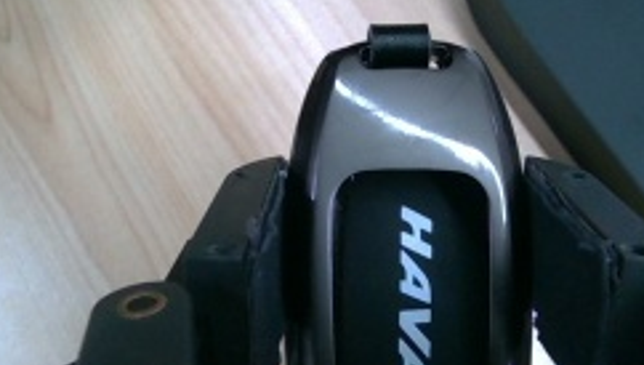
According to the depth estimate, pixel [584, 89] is 0.228 m from the camera.
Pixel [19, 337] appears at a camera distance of 0.219 m.
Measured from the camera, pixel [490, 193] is 0.079 m away.
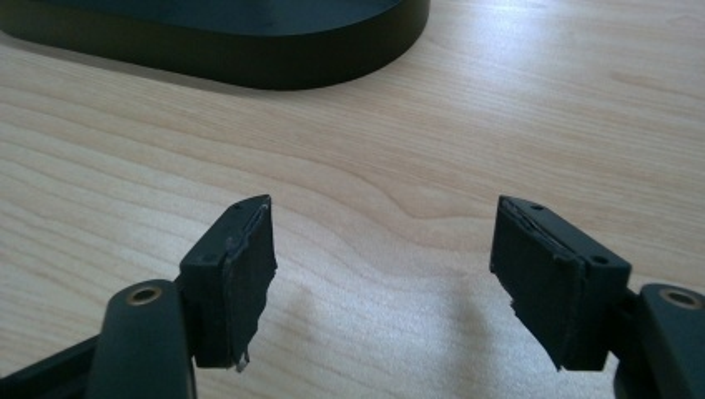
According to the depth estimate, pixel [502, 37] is 0.193 m from the camera.
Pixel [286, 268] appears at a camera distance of 0.129 m.
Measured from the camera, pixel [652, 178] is 0.143 m away.
